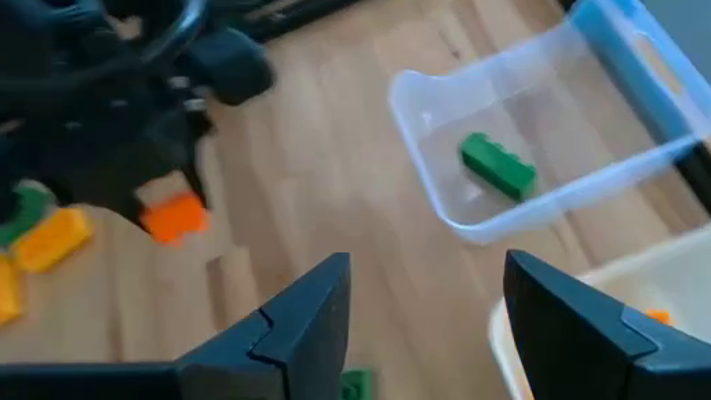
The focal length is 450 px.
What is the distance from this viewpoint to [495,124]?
39.3 cm

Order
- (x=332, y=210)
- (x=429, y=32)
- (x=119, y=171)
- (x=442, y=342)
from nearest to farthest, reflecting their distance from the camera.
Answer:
(x=119, y=171)
(x=442, y=342)
(x=332, y=210)
(x=429, y=32)

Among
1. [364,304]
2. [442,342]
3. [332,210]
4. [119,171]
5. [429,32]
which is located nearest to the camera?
[119,171]

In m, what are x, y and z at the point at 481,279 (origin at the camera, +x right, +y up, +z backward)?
(0.101, -0.063, -0.351)

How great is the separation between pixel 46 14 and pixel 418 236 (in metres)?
0.281

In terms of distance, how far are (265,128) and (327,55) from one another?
102 mm

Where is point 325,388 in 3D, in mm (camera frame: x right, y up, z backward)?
(-5, -34, -83)

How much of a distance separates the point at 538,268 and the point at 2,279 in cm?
53.7

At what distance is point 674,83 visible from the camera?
0.298 meters

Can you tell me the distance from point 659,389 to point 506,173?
0.998 ft

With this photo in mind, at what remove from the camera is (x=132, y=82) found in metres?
0.213

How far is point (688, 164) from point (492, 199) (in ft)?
0.495

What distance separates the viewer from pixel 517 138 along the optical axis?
0.382 meters

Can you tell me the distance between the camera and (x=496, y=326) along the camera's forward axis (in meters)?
0.263

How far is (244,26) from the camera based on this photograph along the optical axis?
0.494 m

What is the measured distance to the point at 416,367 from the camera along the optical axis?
34.3 centimetres

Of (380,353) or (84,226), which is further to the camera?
(84,226)

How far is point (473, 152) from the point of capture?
354 millimetres

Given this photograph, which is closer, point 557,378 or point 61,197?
point 557,378

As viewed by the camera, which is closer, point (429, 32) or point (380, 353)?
point (380, 353)

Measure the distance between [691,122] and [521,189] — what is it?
0.124 metres

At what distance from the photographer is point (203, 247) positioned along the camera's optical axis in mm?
435

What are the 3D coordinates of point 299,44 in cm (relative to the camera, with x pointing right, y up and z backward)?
(-6.0, 17.0, -49.3)
